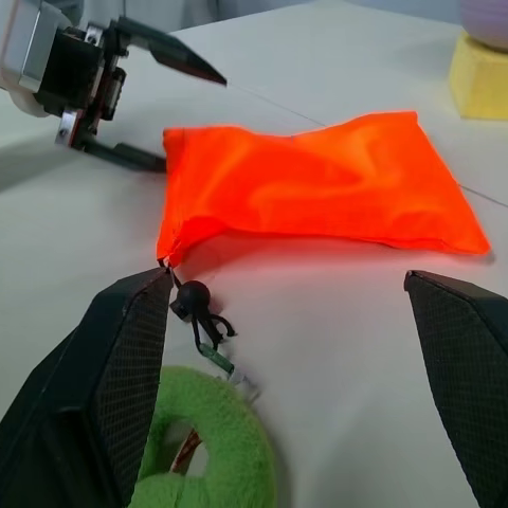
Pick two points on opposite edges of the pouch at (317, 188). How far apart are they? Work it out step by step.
Real size ~ 17.6 cm
Edges: (165, 194), (458, 183)
Apparent size = sqrt((458 - 165)**2 + (194 - 183)**2) = 293 px
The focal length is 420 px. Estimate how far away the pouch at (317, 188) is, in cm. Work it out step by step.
Distance from the camera = focal length * real size / apparent size = 420 * 17.6 / 293 = 25.2 cm
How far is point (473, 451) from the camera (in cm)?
7.2
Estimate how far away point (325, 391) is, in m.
0.176
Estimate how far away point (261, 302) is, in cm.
21.8
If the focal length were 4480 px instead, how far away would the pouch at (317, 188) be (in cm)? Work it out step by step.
Distance from the camera = focal length * real size / apparent size = 4480 * 17.6 / 293 = 269.1 cm
